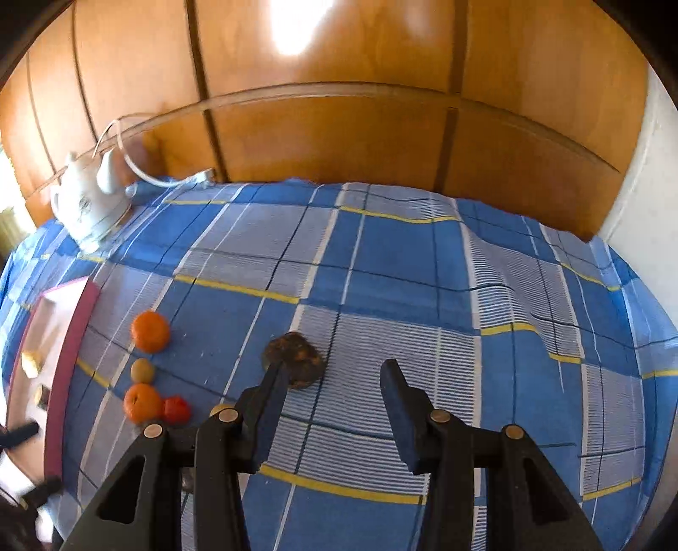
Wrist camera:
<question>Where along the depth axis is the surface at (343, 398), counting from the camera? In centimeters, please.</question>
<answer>19.2</answer>
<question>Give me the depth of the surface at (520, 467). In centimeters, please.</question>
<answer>4.8</answer>
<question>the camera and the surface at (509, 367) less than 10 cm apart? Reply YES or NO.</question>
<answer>NO.</answer>
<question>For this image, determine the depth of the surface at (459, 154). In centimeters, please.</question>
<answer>31.7</answer>
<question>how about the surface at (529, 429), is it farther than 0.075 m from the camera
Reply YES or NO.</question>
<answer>YES.</answer>
